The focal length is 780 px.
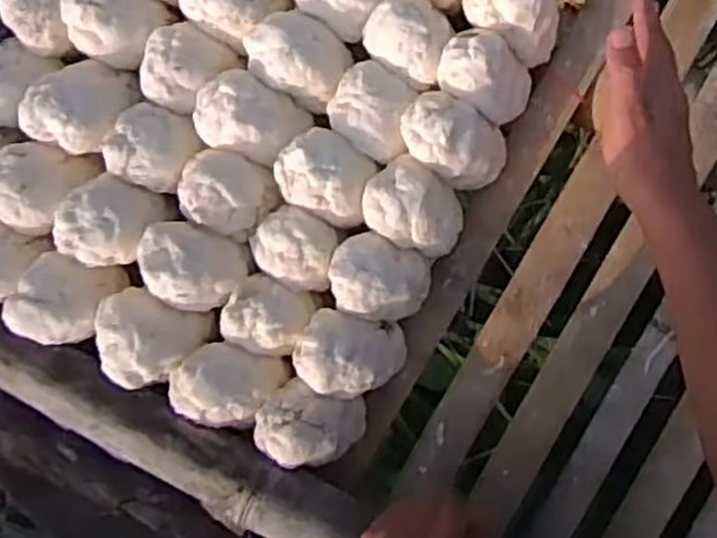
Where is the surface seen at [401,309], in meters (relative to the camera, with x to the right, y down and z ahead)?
(0.035, 0.033, 0.628)

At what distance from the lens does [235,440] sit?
2.069ft

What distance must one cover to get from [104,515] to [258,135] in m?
1.025

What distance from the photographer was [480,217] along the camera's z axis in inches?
26.57

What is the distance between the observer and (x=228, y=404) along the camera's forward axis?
0.617 metres

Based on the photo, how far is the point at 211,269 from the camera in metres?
0.622

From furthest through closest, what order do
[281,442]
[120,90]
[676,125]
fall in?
1. [120,90]
2. [281,442]
3. [676,125]

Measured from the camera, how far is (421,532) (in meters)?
0.540

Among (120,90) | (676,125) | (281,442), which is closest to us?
(676,125)

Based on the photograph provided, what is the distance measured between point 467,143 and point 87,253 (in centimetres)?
31.6

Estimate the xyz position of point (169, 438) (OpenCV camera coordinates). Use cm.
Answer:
(-14.8, 13.3, 61.7)

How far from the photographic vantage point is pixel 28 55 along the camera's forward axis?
68.2 centimetres

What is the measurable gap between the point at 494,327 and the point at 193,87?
325mm

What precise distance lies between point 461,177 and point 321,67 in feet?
0.474

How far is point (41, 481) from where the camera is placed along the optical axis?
1.422 metres

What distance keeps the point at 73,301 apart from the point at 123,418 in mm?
103

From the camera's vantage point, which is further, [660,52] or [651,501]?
[651,501]

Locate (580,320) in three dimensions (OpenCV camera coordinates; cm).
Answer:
(19.0, 4.4, 66.1)

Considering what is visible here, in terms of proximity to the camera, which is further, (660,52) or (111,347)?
(111,347)

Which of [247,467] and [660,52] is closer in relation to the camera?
[660,52]

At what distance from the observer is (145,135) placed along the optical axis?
0.639 metres

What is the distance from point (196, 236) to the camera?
624mm

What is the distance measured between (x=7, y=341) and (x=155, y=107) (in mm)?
225
